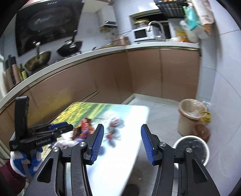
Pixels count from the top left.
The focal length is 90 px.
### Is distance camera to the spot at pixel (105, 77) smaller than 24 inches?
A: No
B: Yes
A: No

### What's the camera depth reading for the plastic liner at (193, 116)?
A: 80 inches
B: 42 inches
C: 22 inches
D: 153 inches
C: 22 inches

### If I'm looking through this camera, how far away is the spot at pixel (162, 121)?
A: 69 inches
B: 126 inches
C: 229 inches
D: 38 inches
D: 38 inches

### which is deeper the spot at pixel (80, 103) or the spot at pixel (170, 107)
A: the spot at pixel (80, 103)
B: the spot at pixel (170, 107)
B: the spot at pixel (170, 107)

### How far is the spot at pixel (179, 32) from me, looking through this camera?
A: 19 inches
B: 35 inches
B: 35 inches

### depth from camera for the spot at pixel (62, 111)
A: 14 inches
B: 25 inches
B: 25 inches

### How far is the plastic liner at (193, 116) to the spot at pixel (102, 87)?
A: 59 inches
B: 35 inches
B: 35 inches

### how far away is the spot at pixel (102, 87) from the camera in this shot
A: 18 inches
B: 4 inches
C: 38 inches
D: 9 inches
C: 38 inches

